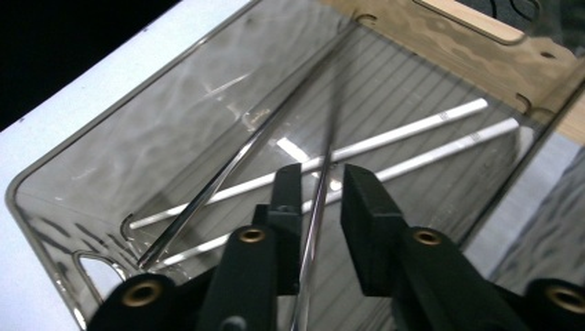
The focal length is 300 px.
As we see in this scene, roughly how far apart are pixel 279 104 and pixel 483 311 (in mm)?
193

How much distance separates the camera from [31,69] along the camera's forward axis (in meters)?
0.274

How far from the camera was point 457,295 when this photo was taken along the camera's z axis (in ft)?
0.166

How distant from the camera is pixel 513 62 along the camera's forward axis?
0.193m

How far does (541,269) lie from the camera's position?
0.414 feet

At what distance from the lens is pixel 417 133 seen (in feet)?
0.668

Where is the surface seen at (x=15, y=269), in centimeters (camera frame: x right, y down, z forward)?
(-18.0, 6.8, 19.4)

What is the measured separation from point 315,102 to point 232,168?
0.077 meters

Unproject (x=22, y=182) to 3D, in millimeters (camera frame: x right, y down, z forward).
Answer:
(-118, 8, 131)

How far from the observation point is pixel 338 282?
0.561 ft

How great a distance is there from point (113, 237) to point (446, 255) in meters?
0.185

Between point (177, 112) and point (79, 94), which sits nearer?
point (177, 112)

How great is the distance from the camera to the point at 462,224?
175mm

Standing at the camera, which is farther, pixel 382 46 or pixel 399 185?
pixel 382 46

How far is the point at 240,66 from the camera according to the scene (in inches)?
7.50

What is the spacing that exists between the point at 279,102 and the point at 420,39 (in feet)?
0.393

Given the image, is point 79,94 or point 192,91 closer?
point 192,91

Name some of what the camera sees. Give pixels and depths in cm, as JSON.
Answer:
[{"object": "thin metal chopstick", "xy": [313, 207], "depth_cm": 18.8}]
